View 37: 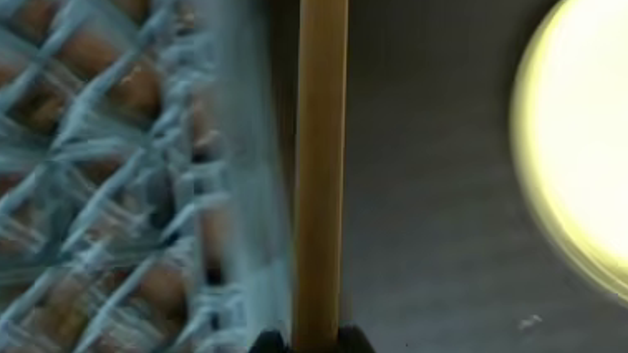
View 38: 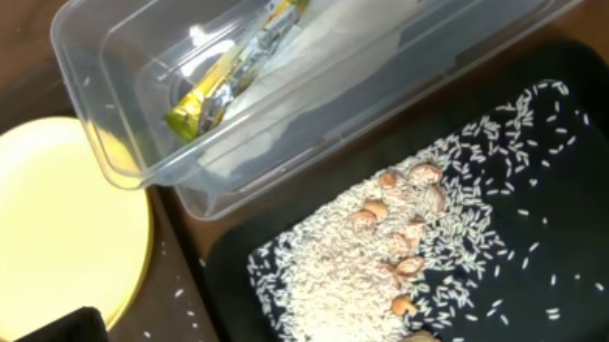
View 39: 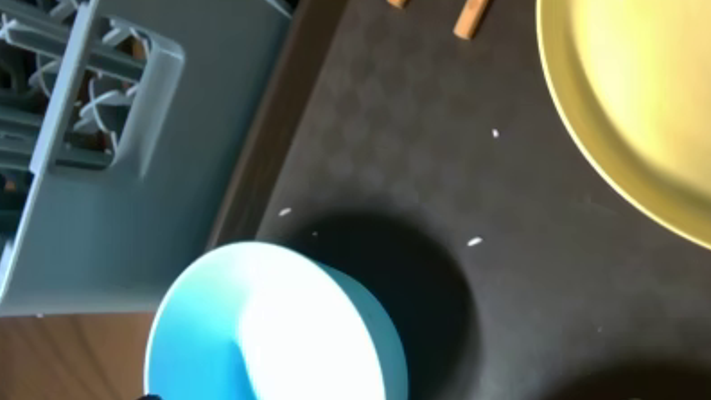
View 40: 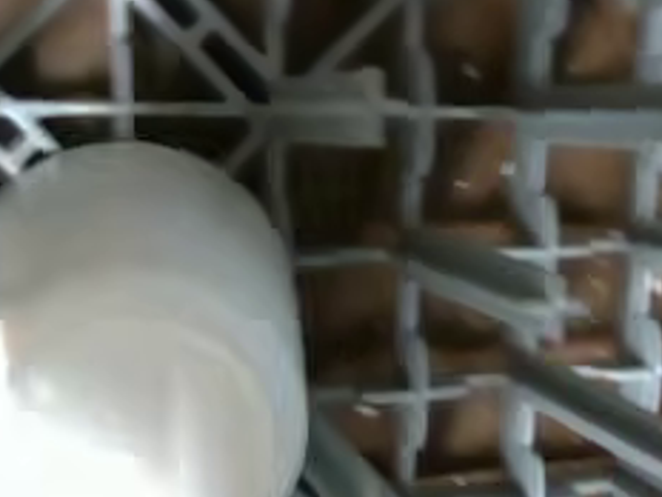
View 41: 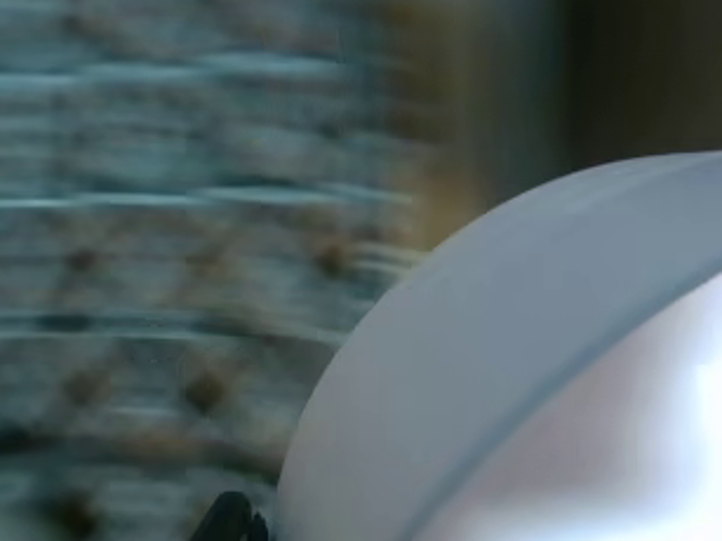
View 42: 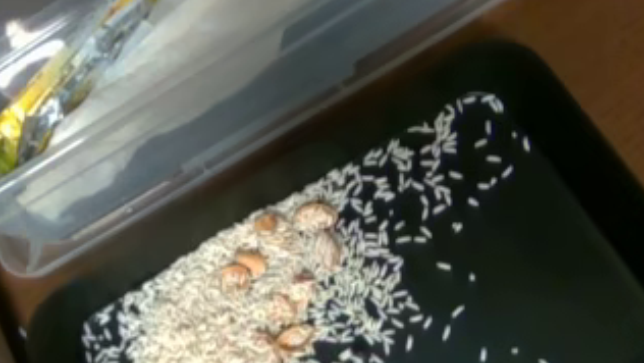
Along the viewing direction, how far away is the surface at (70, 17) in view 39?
36.8 cm.
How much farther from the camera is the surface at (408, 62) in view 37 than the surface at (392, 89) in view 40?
4.0 cm.
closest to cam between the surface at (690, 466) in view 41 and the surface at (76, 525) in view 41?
The surface at (690, 466) in view 41.
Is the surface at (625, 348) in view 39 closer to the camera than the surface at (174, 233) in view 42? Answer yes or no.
Yes.
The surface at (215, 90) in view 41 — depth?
30.9 cm.
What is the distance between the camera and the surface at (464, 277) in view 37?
27.5 cm.
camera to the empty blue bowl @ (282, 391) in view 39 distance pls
27.3 cm.
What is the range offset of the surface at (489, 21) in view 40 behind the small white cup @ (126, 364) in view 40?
11.5 cm.
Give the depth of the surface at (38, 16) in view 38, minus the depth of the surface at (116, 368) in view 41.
15.6 cm.
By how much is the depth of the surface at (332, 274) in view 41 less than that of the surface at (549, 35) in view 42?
5.4 cm.
